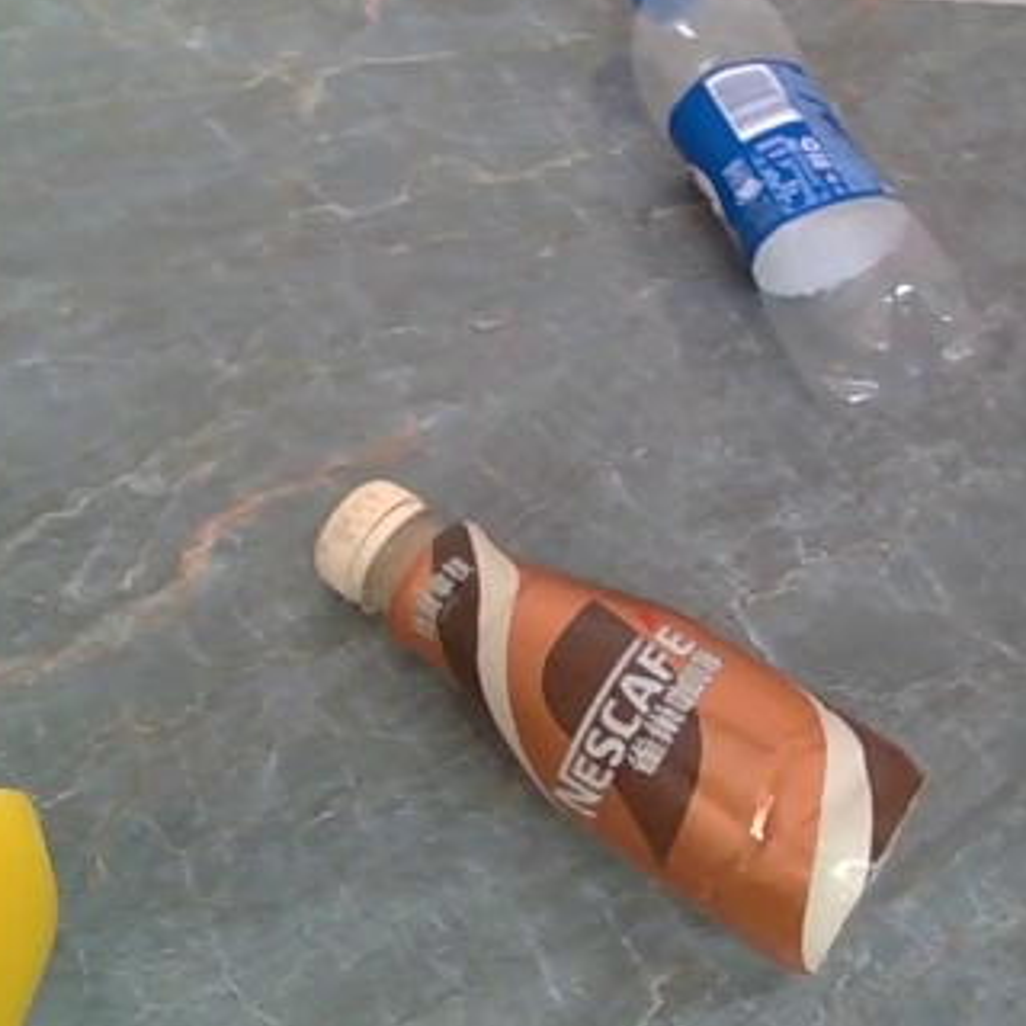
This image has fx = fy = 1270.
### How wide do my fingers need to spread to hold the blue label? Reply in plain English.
That'd be about 6.0 centimetres.

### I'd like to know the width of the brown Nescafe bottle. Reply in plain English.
About 5.2 centimetres.

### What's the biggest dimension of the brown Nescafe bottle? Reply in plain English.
My estimate is 16.1 centimetres.

